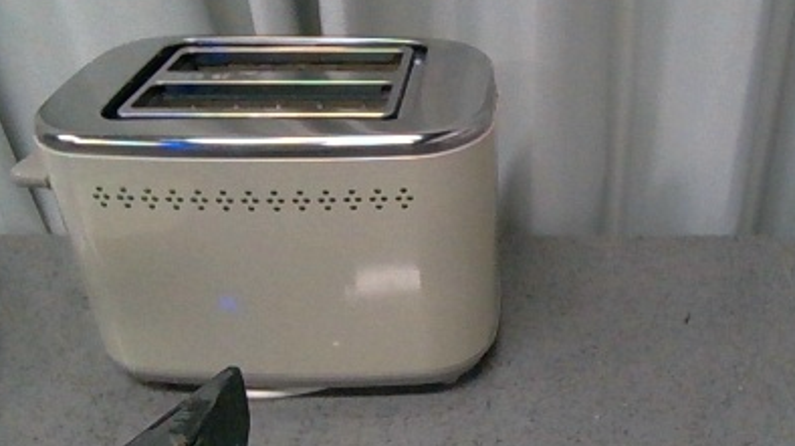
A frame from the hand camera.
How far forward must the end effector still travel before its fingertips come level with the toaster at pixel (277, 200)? The toaster at pixel (277, 200): 288 millimeters.
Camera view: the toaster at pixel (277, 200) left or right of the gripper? The answer is left.
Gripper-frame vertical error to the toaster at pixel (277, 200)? Shift 135 millimeters down.
